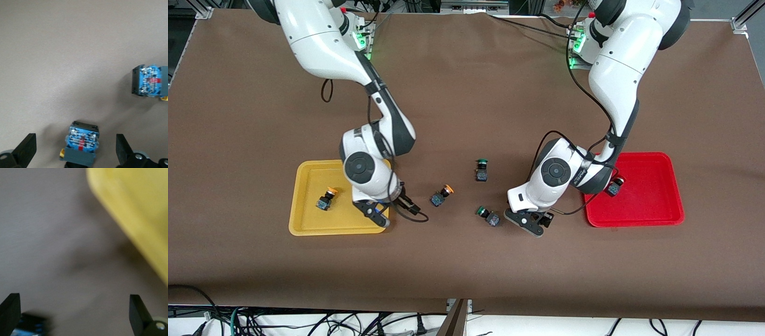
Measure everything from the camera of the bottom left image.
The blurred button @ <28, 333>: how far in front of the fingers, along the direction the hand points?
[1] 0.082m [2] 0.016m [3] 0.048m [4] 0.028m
4
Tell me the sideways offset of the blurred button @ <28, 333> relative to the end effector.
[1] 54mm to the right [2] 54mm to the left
2
